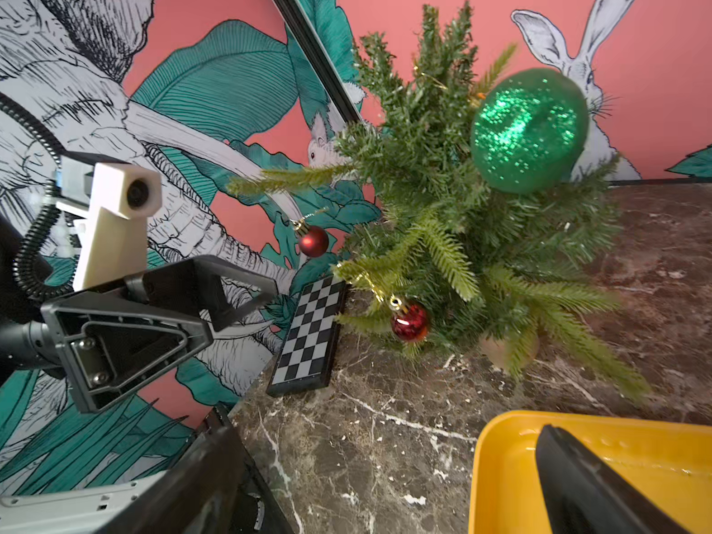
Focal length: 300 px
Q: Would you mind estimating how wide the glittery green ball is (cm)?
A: 5.3
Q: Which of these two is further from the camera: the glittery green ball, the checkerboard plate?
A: checkerboard plate
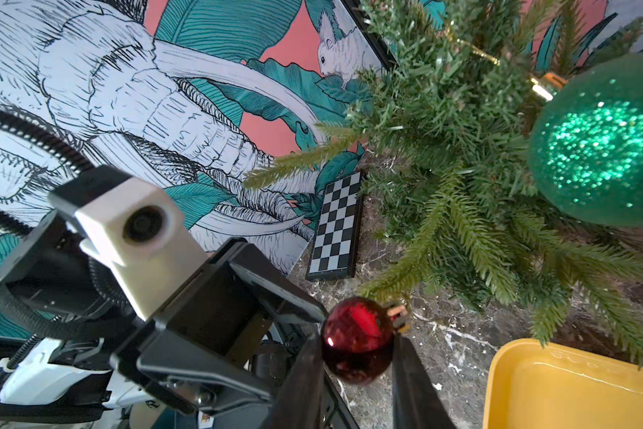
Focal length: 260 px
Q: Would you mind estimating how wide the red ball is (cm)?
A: 2.5
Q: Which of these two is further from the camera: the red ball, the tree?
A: tree
